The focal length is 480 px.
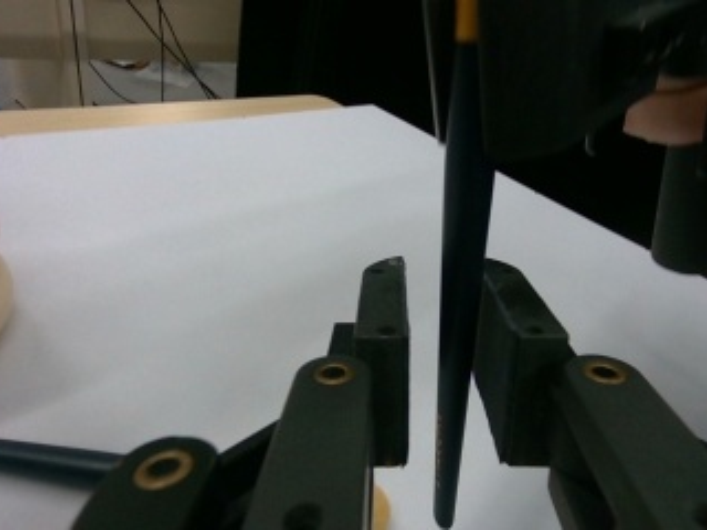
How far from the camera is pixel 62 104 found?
1.590 metres

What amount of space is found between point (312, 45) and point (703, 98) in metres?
1.344

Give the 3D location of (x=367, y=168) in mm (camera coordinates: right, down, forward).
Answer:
(15, -92, 461)

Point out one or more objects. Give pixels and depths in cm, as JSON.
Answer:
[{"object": "brush", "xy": [462, 274], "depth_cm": 7.5}]

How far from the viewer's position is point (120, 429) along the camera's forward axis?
0.199 m

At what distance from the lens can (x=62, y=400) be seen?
20.5cm

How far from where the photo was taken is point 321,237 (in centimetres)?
34.6

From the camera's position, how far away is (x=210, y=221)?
333mm

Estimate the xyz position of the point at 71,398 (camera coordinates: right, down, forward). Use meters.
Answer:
(-0.115, 0.055, 0.207)

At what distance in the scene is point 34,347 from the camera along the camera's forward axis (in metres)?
0.224

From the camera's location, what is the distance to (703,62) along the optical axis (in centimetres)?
8.1

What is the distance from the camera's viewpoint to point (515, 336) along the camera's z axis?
74 millimetres

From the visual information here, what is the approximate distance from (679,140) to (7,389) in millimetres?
264

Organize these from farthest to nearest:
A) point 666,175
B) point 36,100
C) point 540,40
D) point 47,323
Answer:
point 36,100
point 47,323
point 666,175
point 540,40

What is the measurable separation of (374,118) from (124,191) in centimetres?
33.1

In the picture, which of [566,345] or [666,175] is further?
[666,175]

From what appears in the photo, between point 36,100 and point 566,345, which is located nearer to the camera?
point 566,345

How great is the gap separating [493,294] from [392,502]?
142 mm
